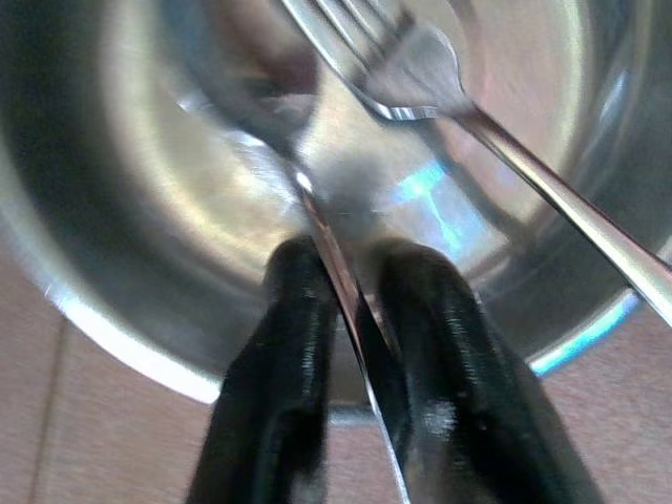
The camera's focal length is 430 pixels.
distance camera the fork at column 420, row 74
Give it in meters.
Roughly 0.114 m from the viewpoint.
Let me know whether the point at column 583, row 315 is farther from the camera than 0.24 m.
No
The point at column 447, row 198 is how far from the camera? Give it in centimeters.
The point at column 447, row 198 sits about 12.5 cm away.
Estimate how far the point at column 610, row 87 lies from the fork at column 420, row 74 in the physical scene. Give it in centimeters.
roughly 5.5 cm
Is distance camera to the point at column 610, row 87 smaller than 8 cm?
No
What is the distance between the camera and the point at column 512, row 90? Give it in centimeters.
12.3 cm, roughly.
